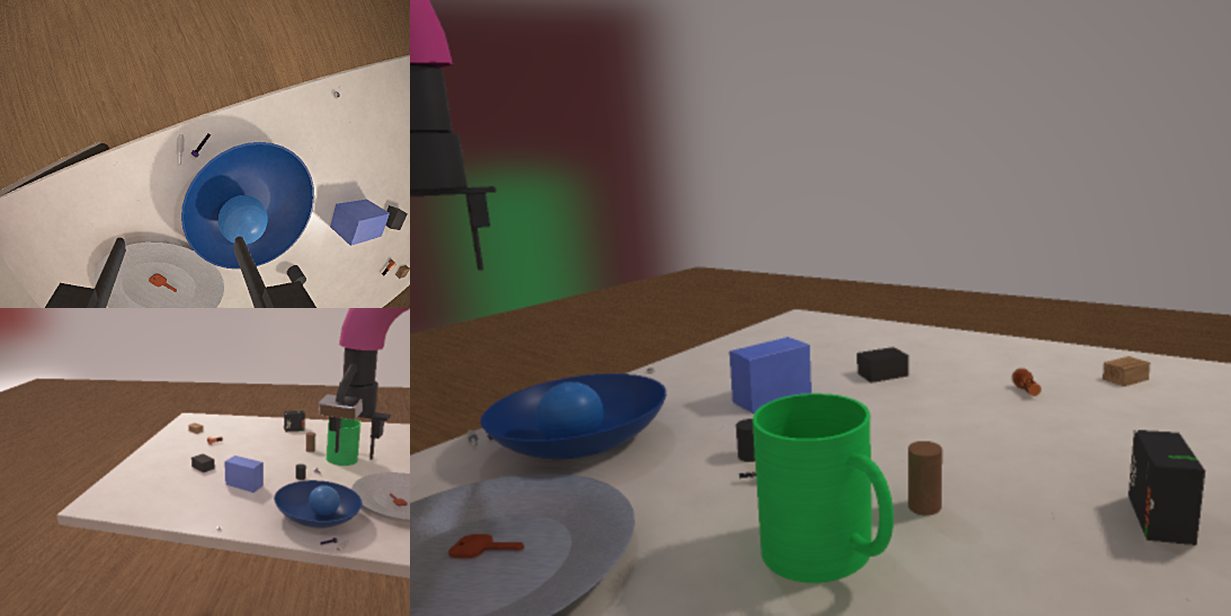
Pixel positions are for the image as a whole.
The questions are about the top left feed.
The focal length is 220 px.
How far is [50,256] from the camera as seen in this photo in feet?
1.02

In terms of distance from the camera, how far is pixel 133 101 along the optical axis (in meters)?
1.11

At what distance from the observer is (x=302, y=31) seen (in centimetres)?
112.2

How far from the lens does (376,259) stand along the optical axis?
406 mm

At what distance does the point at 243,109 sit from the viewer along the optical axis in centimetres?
29.3

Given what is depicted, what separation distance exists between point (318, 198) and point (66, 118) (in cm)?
126.1

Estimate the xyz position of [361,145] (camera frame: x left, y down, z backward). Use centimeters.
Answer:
(-27.9, -1.7, -32.8)

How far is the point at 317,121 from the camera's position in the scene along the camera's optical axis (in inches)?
12.18

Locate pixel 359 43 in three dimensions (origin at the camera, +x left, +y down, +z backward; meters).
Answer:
(-1.123, -0.768, -1.173)

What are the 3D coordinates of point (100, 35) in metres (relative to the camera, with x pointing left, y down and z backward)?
(0.554, -0.665, -1.006)

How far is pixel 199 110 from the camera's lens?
115.8 centimetres

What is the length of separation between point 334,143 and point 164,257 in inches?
12.84

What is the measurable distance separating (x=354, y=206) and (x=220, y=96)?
0.94m

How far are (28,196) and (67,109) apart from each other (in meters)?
0.98

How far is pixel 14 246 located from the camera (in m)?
0.30

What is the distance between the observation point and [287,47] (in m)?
1.14
